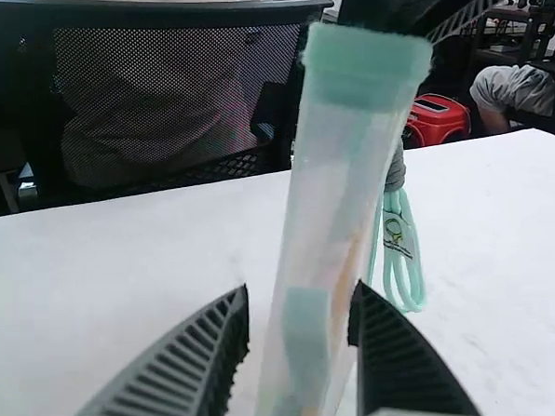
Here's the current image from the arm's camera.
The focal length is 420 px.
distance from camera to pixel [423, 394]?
around 86 mm
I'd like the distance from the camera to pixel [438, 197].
around 521 mm
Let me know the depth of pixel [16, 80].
around 622 mm
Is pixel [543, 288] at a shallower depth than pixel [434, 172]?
yes
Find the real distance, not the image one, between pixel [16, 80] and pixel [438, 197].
around 618 mm
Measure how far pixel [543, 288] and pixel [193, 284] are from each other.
around 308 mm
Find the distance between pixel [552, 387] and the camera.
around 281 mm
